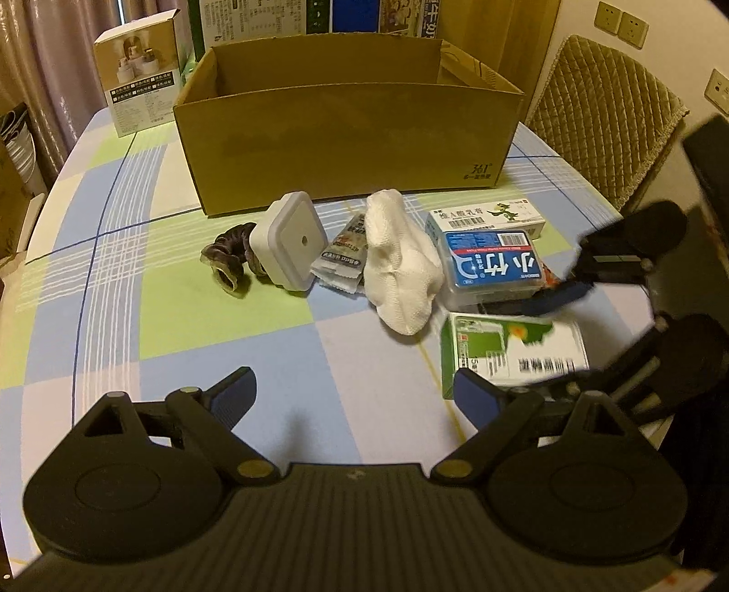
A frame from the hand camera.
Q1. What's the range from the camera to the table at (114,283)?
A1. Maybe 0.272 m.

Q2. Range to the carton at (346,146)?
A2. 0.296 m or so.

Q3. I want to know how far pixel (299,421) is from the camera.
A3. Estimated at 0.215 m.

Q4. Range to pixel (640,301)?
A4. Somewhere near 0.290 m.

